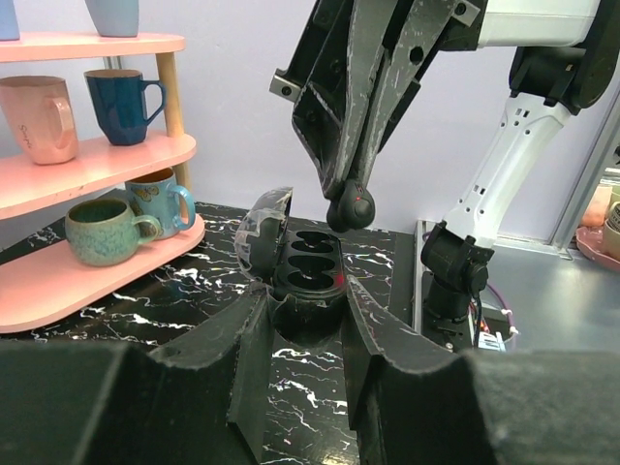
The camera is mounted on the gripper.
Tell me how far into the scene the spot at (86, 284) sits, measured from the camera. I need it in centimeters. 57.8 centimeters.
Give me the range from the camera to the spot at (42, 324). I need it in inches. 20.4 inches.
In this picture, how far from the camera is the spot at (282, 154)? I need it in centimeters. 86.2 centimeters.
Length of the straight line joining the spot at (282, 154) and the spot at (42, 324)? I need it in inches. 21.8 inches.
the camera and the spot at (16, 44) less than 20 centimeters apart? No.
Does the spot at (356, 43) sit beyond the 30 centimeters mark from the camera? No.
